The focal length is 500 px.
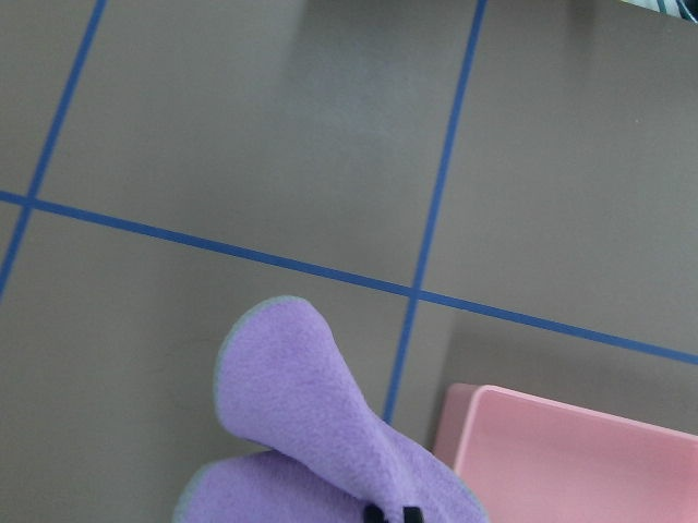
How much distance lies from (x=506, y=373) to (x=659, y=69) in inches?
15.81

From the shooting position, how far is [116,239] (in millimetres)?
500

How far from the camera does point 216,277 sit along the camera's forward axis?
0.506m

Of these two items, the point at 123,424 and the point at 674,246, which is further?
the point at 674,246

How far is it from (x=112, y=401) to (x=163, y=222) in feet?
0.587

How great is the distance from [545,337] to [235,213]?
351 millimetres

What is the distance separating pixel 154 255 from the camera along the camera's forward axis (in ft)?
1.646

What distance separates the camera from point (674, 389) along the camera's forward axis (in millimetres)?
544

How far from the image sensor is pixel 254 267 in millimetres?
511

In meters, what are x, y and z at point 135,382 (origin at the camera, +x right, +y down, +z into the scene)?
(-0.207, 0.119, 0.486)

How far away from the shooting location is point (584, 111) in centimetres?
57.2

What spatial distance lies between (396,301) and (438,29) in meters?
0.307

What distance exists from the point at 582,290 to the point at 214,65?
461 mm

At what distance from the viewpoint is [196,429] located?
48.7cm

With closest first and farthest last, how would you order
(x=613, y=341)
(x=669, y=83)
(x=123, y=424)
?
(x=123, y=424) → (x=613, y=341) → (x=669, y=83)

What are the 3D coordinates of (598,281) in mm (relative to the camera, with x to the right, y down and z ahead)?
(270, 24, 549)

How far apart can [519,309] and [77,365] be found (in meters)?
0.446

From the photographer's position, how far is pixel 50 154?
50.3 centimetres

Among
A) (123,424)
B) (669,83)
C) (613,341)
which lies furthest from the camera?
(669,83)

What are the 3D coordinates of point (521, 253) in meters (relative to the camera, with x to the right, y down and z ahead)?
(0.185, -0.007, 0.544)

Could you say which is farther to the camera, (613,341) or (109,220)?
(613,341)

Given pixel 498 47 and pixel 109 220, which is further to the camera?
pixel 498 47

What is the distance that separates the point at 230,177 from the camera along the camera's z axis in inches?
20.43
